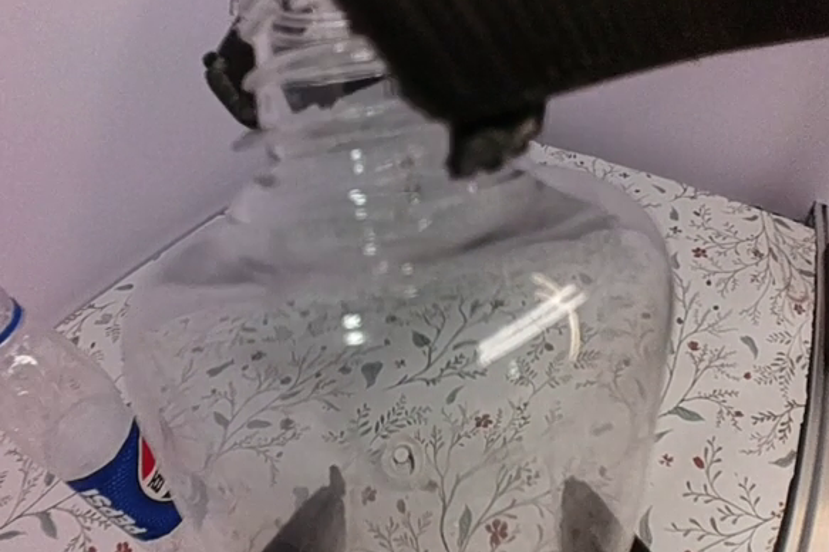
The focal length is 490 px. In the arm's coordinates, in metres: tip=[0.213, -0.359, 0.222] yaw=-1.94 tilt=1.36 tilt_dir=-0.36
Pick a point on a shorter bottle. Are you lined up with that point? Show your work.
Shorter bottle: pixel (64, 413)
Going straight down, the gripper lands: below the picture
Gap right in the picture ≈ -0.169 m
Gap up in the picture ≈ 0.038 m
Picture right, in the arm's axes = (cos(yaw), sin(yaw)) = (cos(-1.94), sin(-1.94)) = (-0.361, -0.933)
Picture up, in the arm's axes = (-sin(yaw), cos(yaw)) = (0.933, -0.361)
Move = gap right × picture right + gap up × picture up = -0.169 × (-0.361, -0.933) + 0.038 × (0.933, -0.361) = (0.096, 0.144) m
New position = tip + move = (0.213, -0.359) + (0.096, 0.144) = (0.309, -0.215) m
Distance to move = √(0.096² + 0.144²) = 0.173 m
Lined up (within 0.02 m)? 0.173 ≥ 0.02, so no
